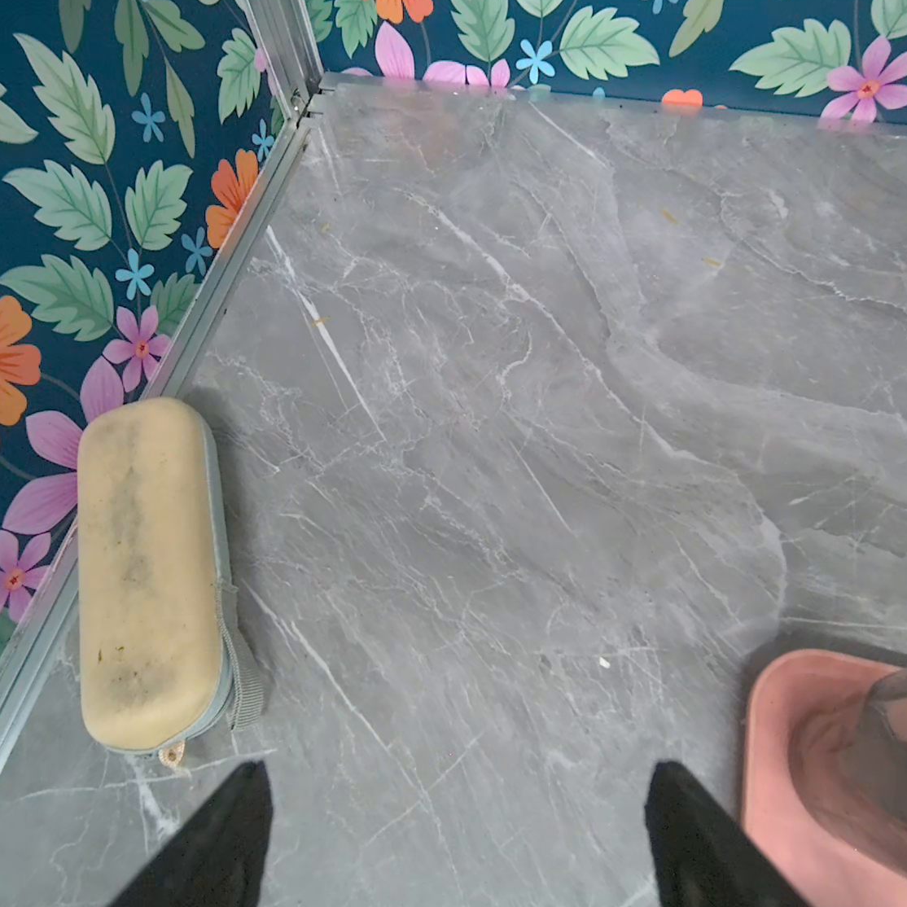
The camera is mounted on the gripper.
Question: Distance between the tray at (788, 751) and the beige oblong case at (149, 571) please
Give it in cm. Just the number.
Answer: 32.2

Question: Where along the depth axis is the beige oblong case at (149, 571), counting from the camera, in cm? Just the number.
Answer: 27.7

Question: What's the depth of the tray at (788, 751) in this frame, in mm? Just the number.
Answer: 258

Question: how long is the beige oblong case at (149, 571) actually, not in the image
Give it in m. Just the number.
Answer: 0.177

